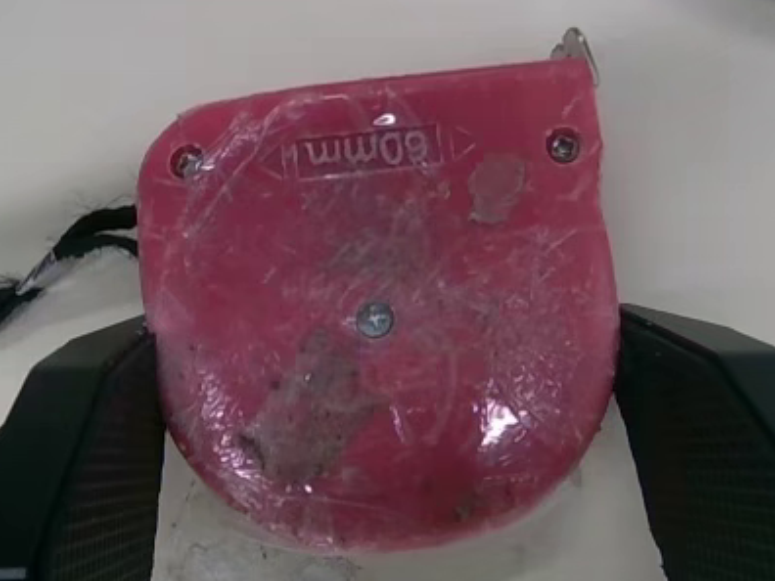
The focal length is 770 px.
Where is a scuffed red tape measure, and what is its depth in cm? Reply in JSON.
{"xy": [378, 286], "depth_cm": 9.0}
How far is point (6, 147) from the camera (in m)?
0.114
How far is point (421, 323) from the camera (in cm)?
8.9
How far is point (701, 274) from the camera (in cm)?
10.4
